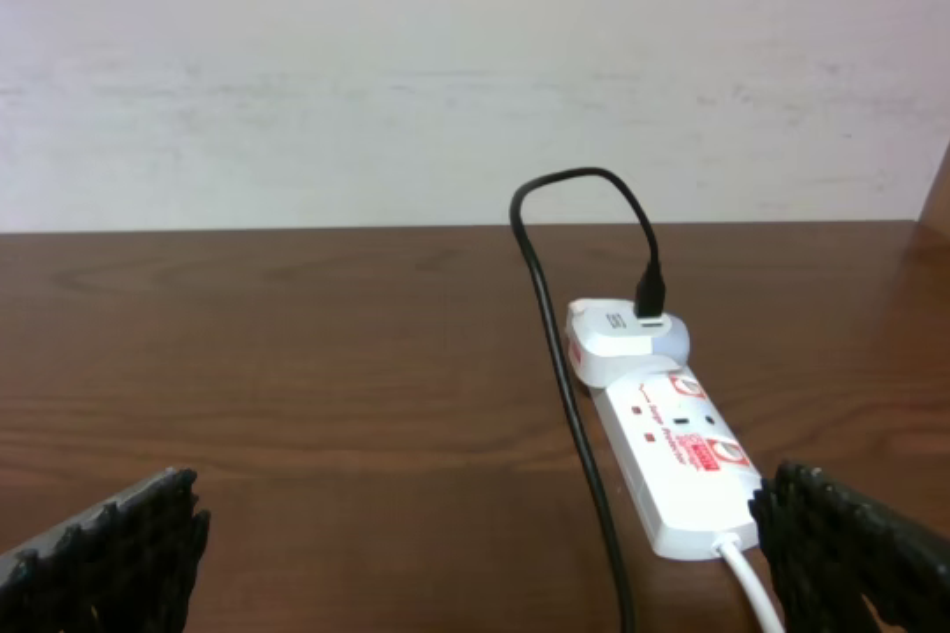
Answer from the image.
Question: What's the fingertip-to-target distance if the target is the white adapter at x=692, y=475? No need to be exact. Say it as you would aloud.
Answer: Two hundred twenty-five millimetres

